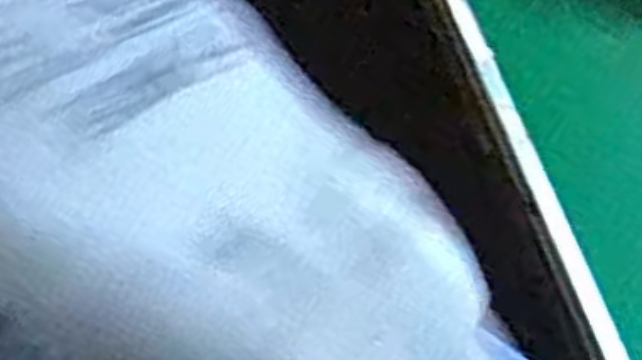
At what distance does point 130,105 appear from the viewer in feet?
0.62

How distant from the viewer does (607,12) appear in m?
0.57

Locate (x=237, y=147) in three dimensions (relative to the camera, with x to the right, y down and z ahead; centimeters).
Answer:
(-1.4, -0.6, 19.7)

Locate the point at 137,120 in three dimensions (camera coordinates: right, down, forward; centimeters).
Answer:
(-3.0, -1.0, 18.7)

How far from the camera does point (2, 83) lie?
18.4 centimetres

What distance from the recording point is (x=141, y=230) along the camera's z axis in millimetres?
177

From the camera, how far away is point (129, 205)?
179mm

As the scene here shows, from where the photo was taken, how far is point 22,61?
187 millimetres

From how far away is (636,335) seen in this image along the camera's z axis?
505mm

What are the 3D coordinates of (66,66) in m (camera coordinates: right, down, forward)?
(-0.042, -0.019, 0.189)

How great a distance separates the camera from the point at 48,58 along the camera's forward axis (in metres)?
0.19

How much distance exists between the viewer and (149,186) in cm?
18.2
